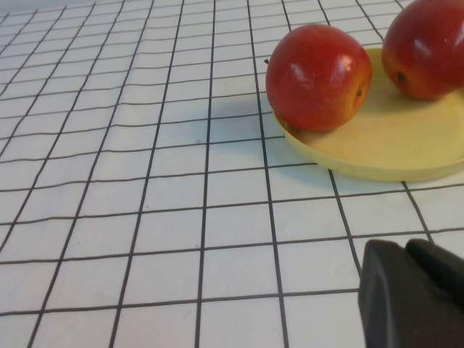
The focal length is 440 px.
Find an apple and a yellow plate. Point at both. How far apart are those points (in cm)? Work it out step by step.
Apple: at (320, 69), depth ≈ 32.0 cm
Yellow plate: at (402, 138), depth ≈ 35.1 cm
Difference in the image plane ≈ 8.6 cm
Depth difference = 35.1 - 32.0 = 3.1 cm
Distance = √(difference in the image plane² + depth difference²) = √(8.6² + 3.1²) = 9.1 cm
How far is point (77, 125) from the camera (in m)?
0.433
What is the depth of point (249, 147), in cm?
37.1
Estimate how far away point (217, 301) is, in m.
0.262
